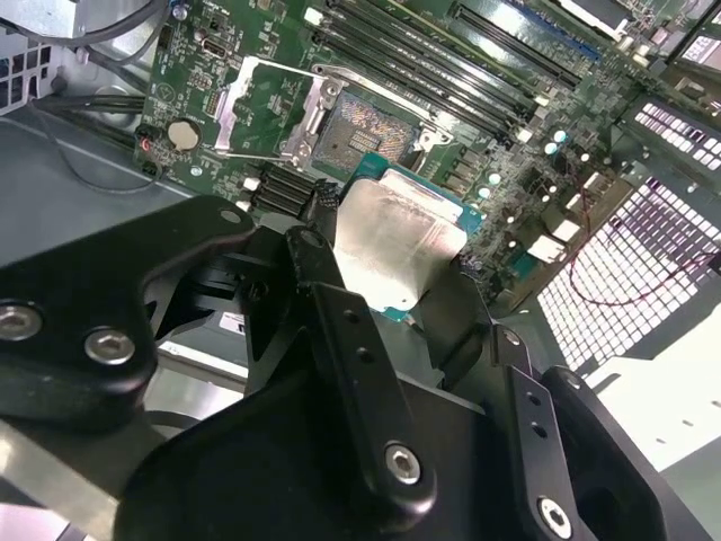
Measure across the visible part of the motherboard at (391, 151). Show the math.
Physical size ≈ 32.9 cm
Edge pixels: (136, 151), (610, 151)
Apparent size = 610 - 136 = 474 px
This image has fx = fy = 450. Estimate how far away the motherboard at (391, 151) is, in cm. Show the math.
Distance = focal length × physical size / apparent size = 450 × 32.9 / 474 = 31.2 cm
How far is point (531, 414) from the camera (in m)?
0.087
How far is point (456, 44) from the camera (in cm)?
26.6
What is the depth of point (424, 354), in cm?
32.2
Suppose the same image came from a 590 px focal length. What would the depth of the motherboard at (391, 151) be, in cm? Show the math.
Distance = focal length × physical size / apparent size = 590 × 32.9 / 474 = 41.0 cm
